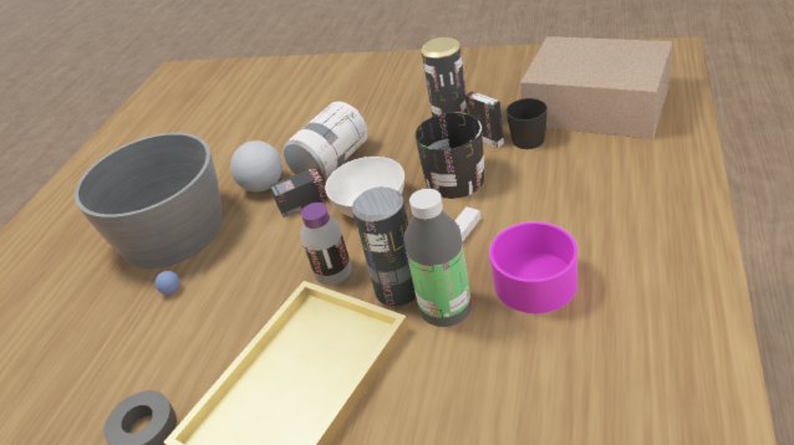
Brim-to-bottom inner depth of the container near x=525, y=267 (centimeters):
4.3
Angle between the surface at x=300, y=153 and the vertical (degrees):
1
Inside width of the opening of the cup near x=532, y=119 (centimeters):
5.1
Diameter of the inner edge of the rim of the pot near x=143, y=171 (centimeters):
16.7
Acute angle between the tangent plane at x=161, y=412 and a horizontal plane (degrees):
1
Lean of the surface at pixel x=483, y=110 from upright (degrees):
1
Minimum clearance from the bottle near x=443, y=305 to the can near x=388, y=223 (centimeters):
0.5
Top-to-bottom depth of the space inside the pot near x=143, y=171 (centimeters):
10.1
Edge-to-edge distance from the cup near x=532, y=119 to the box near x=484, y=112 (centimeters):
0.7
